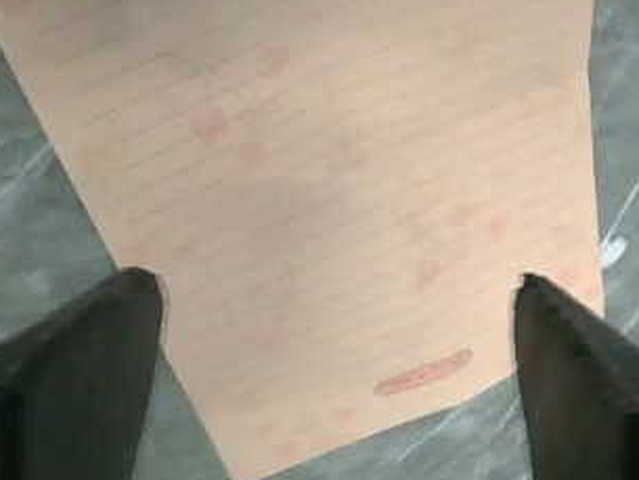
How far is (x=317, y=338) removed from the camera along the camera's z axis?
27.7 cm

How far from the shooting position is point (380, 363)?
0.294 m

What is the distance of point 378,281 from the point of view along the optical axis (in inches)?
10.74

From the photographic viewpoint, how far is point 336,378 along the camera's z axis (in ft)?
0.956

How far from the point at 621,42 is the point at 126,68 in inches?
5.62

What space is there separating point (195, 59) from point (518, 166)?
10.9 cm

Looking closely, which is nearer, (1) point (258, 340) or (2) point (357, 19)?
(2) point (357, 19)

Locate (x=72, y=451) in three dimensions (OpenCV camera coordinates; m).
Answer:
(-0.030, 0.026, 0.114)

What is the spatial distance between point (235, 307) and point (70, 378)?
14.5 centimetres

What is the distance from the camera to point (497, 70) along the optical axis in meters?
0.239

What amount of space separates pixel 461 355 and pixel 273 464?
0.237ft

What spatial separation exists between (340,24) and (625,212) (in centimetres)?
13.7

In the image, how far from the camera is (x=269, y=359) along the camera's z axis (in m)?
0.276

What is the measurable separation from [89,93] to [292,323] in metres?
0.101

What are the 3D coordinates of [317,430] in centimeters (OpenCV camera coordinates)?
(0.0, 6.3, 30.4)

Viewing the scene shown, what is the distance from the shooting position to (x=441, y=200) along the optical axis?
0.863ft

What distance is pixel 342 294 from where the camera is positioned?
0.270m

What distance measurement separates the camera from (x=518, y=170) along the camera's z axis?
0.878ft

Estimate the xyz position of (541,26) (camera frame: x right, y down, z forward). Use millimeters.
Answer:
(59, -56, 232)
